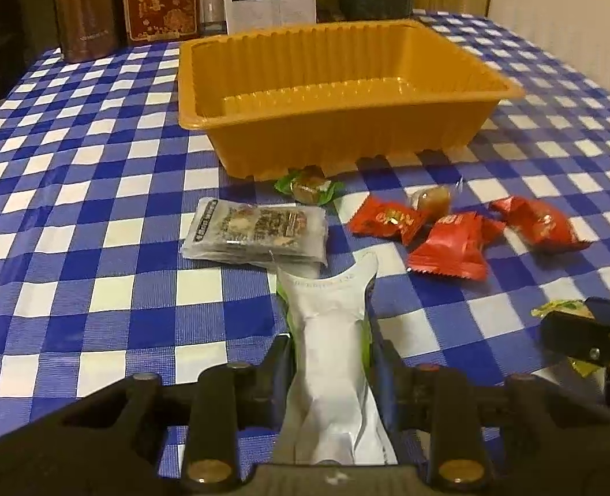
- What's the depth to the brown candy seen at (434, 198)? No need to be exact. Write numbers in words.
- Twenty-eight centimetres
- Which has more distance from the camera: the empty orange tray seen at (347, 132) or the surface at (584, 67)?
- The surface at (584, 67)
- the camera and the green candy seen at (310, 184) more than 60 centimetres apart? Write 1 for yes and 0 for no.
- 0
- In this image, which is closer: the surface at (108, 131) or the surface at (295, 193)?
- The surface at (295, 193)
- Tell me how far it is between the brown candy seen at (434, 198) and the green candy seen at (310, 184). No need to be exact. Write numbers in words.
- Nine centimetres
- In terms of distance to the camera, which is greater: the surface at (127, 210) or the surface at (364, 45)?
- The surface at (364, 45)
